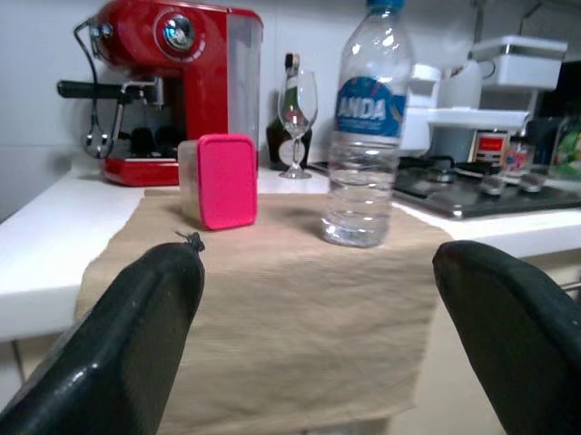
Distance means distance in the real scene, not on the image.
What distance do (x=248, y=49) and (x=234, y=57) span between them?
0.032 m

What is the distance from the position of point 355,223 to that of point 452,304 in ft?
0.769

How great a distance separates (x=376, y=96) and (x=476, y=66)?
0.665m

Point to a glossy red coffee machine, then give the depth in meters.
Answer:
[172, 81], 0.584 meters

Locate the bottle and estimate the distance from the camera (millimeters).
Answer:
(368, 122), 294 millimeters

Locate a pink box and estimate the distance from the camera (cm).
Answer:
(222, 182), 35.1 cm

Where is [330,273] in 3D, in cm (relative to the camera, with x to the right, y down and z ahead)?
(3.2, 4.7, 31.3)

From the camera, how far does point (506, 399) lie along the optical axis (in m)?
0.074

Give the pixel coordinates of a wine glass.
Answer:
(297,117)

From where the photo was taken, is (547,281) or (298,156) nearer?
(547,281)

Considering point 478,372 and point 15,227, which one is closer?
point 478,372

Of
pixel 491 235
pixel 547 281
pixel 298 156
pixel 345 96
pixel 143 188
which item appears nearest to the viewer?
pixel 547 281

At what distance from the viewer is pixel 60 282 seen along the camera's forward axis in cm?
25.3

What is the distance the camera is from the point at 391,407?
0.380m

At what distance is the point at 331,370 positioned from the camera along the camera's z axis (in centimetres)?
33.4

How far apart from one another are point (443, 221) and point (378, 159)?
0.563 feet

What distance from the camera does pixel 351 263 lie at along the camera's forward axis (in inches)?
12.61

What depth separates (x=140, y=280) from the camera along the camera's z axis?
7.2 cm

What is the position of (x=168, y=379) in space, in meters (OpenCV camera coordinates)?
(-0.027, 0.035, 0.079)

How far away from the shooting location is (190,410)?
287 millimetres

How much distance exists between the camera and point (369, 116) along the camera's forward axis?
0.960ft

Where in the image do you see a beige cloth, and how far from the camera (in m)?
[272, 307], 0.296 m
